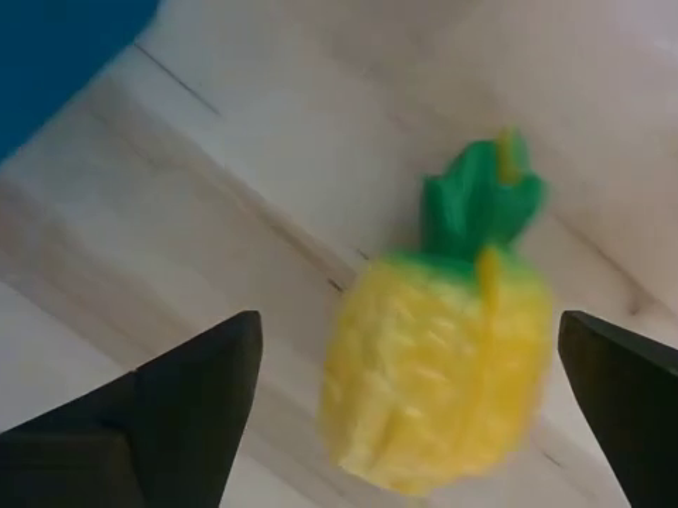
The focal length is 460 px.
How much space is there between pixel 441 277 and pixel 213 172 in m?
0.073

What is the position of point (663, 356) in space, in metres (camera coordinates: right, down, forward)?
(0.056, 0.018, 0.075)

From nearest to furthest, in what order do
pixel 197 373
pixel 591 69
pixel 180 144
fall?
pixel 197 373, pixel 591 69, pixel 180 144

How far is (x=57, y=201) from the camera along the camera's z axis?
5.66 inches

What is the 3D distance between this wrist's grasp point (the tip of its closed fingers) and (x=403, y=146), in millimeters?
49

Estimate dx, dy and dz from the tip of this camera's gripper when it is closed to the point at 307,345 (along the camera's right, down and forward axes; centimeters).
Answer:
(-3.0, 0.9, 3.2)

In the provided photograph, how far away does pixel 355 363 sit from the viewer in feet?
0.318

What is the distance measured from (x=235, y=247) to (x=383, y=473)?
2.90 inches

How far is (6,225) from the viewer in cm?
14.9

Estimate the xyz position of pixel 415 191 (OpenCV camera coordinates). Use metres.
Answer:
(0.021, -0.017, 0.124)

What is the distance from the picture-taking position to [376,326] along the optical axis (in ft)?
0.311

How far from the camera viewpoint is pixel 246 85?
4.92 inches

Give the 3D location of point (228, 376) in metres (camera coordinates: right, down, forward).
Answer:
(-0.020, 0.023, 0.088)

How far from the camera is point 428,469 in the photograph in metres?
0.094

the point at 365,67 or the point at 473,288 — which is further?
the point at 365,67

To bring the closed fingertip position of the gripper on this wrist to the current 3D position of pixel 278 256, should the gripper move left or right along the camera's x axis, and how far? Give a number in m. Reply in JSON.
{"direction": "left", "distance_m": 0.037}

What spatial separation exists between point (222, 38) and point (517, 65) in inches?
3.01

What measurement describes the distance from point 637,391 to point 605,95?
0.074m

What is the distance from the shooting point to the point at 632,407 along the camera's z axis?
0.078 metres

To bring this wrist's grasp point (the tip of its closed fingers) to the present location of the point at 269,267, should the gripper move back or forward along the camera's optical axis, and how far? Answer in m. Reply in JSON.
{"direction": "forward", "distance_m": 0.028}

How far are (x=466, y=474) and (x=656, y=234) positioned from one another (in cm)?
8.0

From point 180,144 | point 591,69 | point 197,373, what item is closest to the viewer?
point 197,373

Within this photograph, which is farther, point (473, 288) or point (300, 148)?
point (300, 148)

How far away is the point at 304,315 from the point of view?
0.137 m

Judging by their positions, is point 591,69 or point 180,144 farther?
point 180,144

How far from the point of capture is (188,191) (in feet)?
0.442

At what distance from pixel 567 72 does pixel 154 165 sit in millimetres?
113
